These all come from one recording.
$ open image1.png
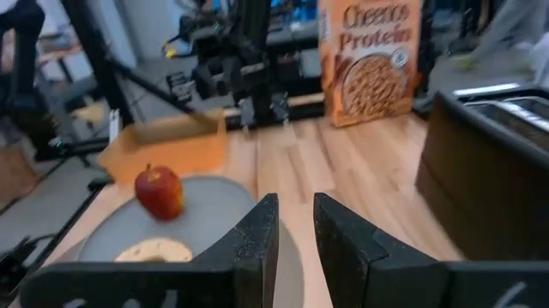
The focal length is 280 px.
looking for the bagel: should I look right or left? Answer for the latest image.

Left.

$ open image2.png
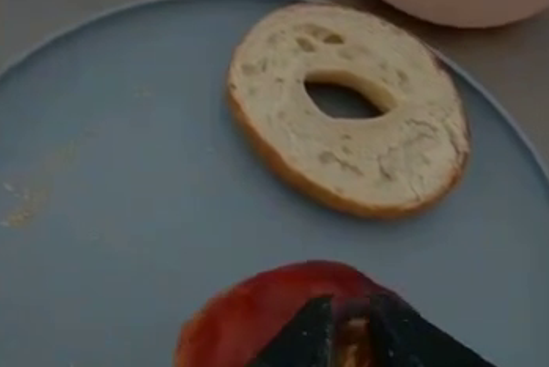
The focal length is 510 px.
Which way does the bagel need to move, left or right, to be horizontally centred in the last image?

Left.

